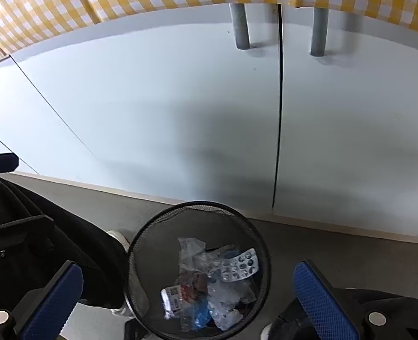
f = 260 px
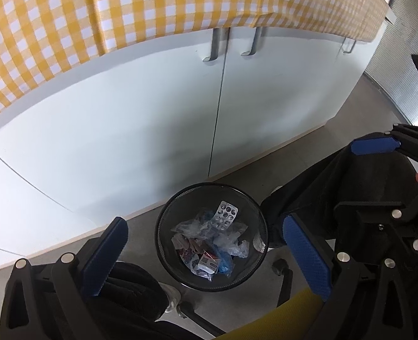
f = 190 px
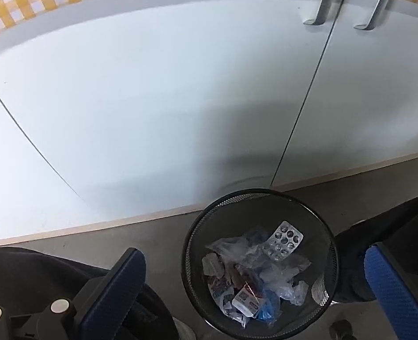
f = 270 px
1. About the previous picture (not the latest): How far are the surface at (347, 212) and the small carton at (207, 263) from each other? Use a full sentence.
Between the surface at (347, 212) and the small carton at (207, 263), the distance is 364 millimeters.
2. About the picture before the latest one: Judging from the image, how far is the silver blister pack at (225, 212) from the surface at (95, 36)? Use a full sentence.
The distance of the silver blister pack at (225, 212) from the surface at (95, 36) is about 538 millimeters.
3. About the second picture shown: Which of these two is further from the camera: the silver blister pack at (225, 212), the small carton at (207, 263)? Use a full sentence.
Of the silver blister pack at (225, 212) and the small carton at (207, 263), the more distant from the viewpoint is the silver blister pack.
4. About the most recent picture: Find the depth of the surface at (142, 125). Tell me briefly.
The surface at (142, 125) is at a depth of 400 millimeters.
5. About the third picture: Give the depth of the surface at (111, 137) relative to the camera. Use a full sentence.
The image puts the surface at (111, 137) at a depth of 406 millimeters.
